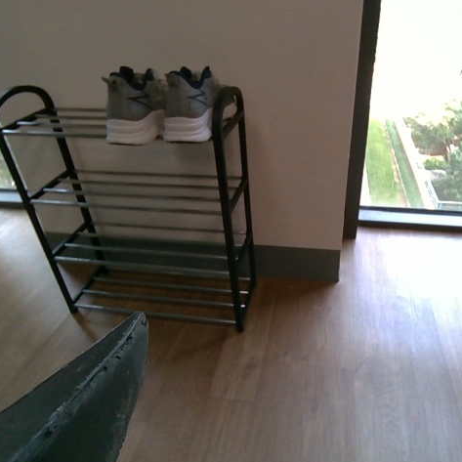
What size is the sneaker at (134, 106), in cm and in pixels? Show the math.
Real size ≈ 13.1 cm
Edges: (134, 72), (134, 144)
Apparent size = 144 - 72 = 72 px
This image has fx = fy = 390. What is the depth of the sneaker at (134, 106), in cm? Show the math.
Distance = focal length · real size / apparent size = 390 · 13.1 / 72 = 71.0 cm
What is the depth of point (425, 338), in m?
0.98
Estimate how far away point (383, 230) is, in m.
1.38
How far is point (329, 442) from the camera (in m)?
0.76
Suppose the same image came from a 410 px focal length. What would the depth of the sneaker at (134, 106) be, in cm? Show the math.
Distance = focal length · real size / apparent size = 410 · 13.1 / 72 = 74.6 cm
